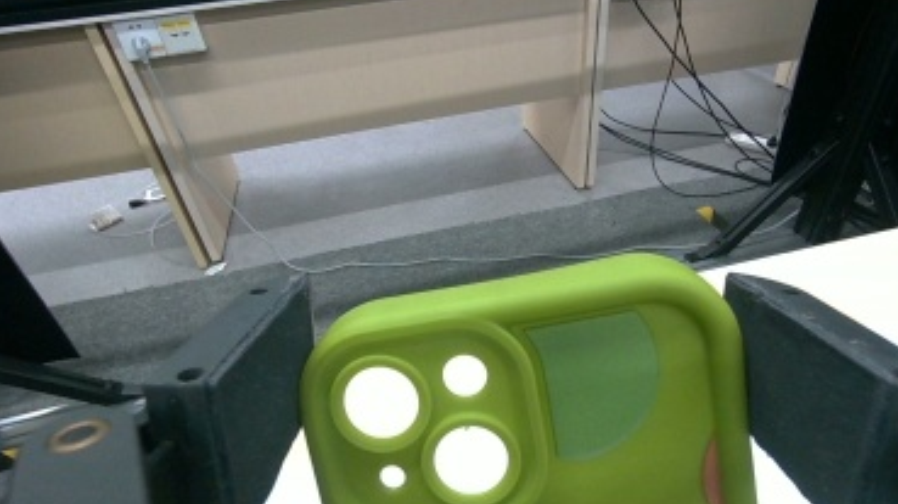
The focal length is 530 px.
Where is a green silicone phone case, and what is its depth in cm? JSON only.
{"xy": [573, 364], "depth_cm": 8.8}
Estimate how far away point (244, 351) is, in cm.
7.4
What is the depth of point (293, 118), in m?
1.449
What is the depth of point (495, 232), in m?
1.596
